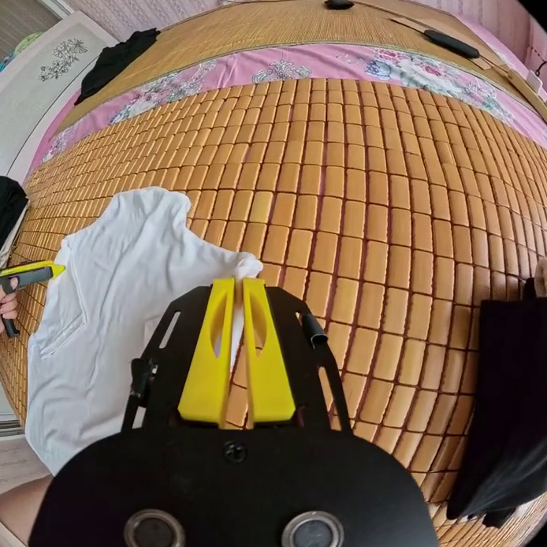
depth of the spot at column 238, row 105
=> Approx. 30.8 cm
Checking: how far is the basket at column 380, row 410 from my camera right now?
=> I don't see the basket anywhere in the frame.
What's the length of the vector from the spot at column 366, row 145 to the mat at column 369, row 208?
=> Approx. 9.5 cm
